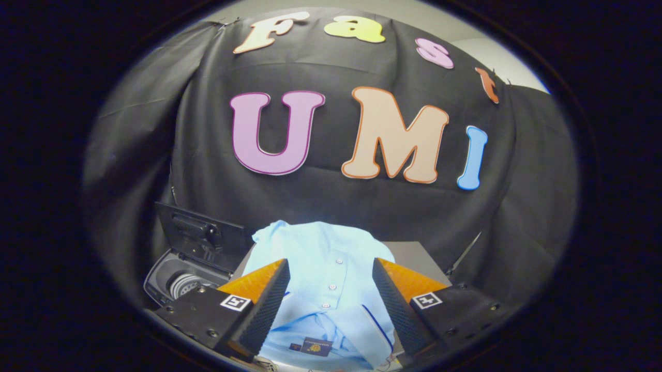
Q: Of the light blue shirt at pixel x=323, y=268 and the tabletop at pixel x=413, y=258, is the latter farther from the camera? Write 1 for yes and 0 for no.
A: 1
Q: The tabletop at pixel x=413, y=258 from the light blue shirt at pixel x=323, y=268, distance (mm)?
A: 202 mm
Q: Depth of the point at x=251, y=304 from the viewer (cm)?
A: 6.2 cm
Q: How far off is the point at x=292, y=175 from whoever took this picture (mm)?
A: 484 mm
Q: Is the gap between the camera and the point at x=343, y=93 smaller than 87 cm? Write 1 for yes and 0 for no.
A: 1
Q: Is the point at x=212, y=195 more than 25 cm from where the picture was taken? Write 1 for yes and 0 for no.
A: 1
